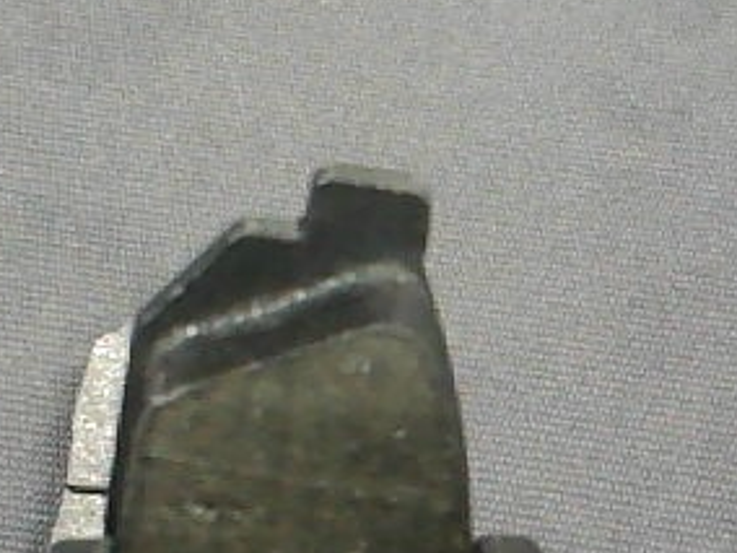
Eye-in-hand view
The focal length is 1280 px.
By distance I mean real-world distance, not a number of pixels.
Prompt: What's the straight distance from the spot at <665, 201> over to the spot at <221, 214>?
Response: 12.0 centimeters

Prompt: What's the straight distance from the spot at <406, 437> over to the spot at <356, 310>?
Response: 1.2 centimeters

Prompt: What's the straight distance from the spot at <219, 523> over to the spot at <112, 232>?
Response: 24.2 centimeters

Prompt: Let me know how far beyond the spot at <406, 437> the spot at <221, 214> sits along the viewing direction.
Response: 23.7 centimeters

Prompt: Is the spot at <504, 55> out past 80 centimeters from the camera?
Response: no

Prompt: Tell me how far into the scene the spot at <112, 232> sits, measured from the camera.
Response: 34.4 centimeters

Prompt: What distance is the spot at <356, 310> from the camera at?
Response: 11.0 centimeters

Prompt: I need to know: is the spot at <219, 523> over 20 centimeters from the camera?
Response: no

